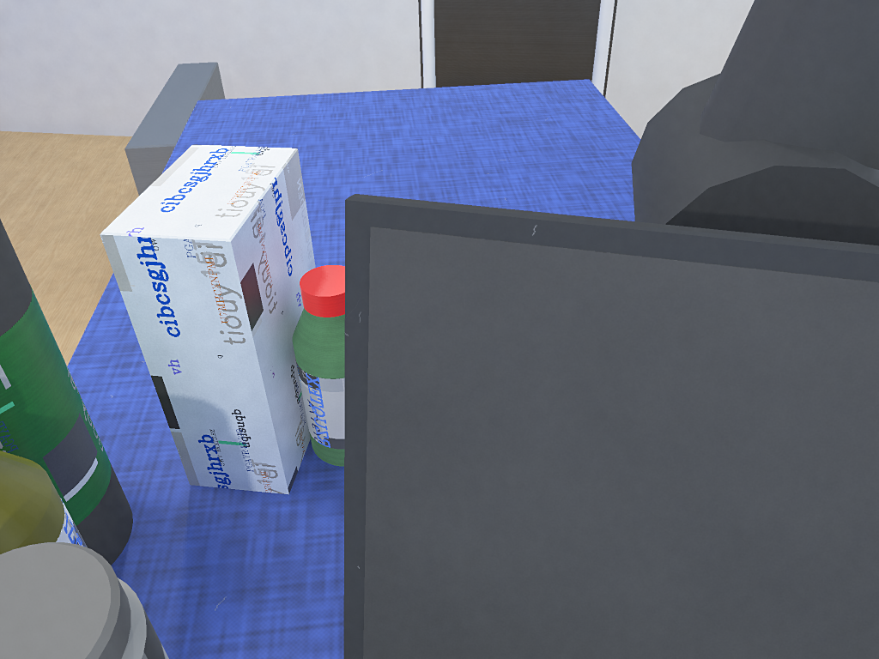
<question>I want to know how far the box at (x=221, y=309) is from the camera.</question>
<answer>The distance between the lens and the box at (x=221, y=309) is 0.321m.</answer>
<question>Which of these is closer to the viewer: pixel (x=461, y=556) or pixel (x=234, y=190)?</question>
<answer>Checking pixel (x=461, y=556) against pixel (x=234, y=190), the one with less depth is pixel (x=461, y=556).</answer>
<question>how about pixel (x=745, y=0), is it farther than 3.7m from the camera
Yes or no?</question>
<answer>no</answer>
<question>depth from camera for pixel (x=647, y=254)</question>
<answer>In this image, the depth of pixel (x=647, y=254) is roughly 0.212m.</answer>
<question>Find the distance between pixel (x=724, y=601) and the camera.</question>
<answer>The camera depth at pixel (x=724, y=601) is 0.246m.</answer>
